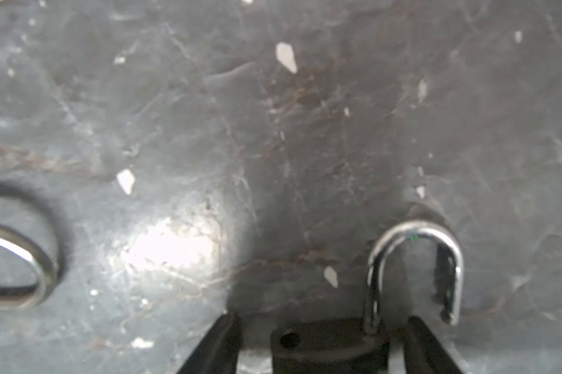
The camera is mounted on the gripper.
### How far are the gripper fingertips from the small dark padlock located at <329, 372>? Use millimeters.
11

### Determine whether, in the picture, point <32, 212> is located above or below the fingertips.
above

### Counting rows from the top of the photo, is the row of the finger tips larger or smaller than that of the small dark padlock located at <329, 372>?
smaller

